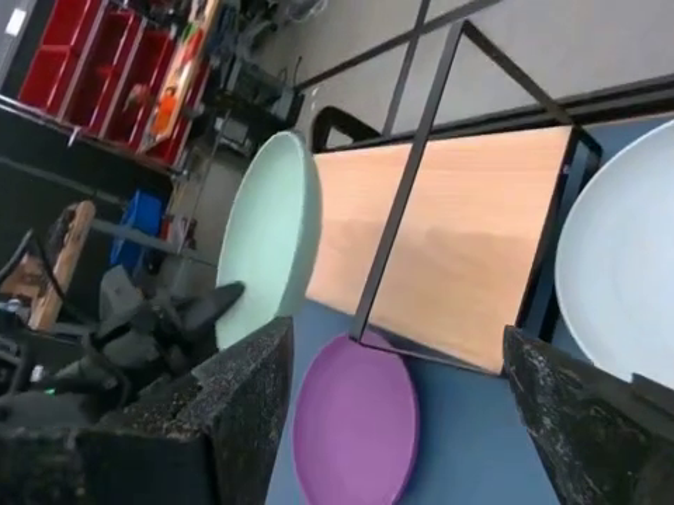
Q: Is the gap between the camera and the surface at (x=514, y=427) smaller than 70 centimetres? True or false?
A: true
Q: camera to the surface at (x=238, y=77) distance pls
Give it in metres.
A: 2.757 metres
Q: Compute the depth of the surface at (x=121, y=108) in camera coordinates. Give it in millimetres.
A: 3832 millimetres
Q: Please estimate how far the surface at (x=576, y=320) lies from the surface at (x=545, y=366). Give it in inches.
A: 10.3 inches
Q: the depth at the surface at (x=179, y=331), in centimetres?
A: 40.3 centimetres
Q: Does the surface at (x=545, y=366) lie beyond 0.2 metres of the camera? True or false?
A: false
